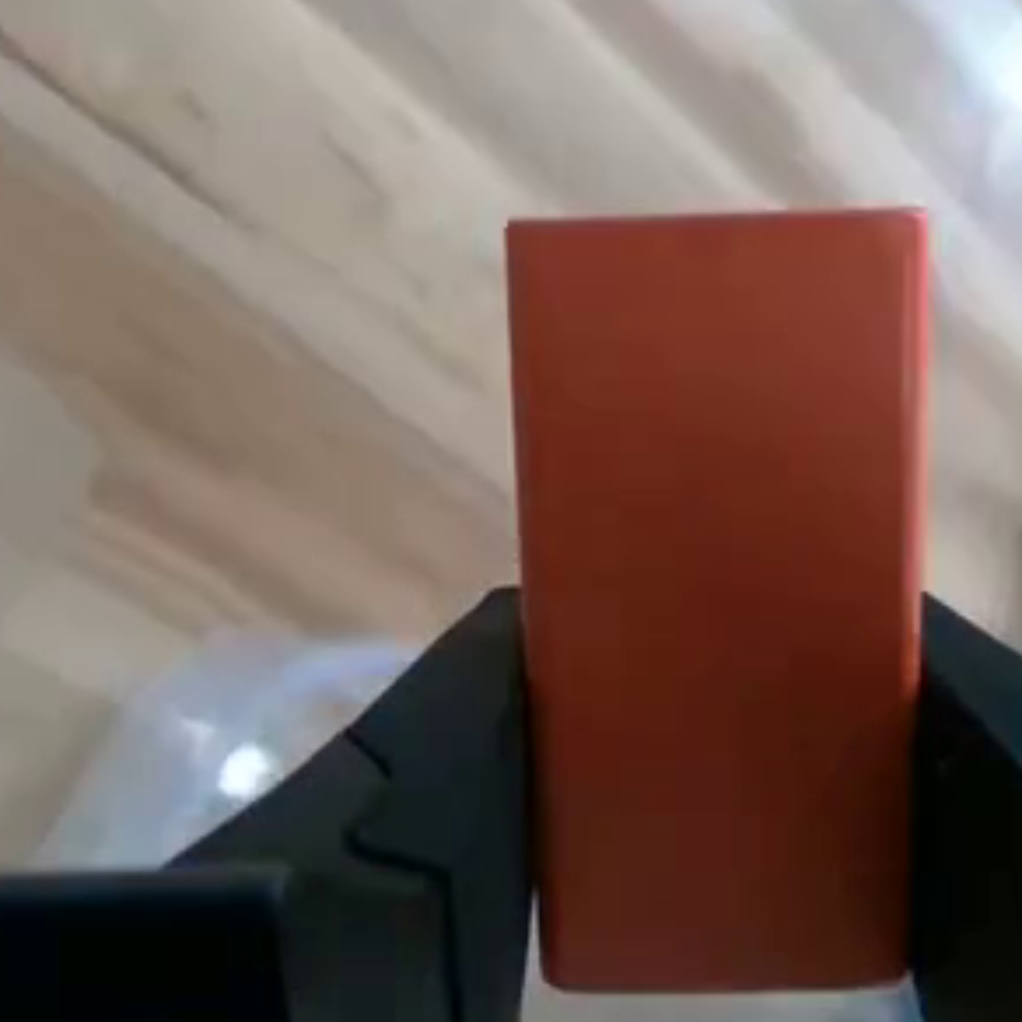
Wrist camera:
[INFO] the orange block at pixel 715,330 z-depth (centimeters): 7.7
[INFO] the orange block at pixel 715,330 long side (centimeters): 5.7
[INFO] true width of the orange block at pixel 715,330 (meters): 0.027
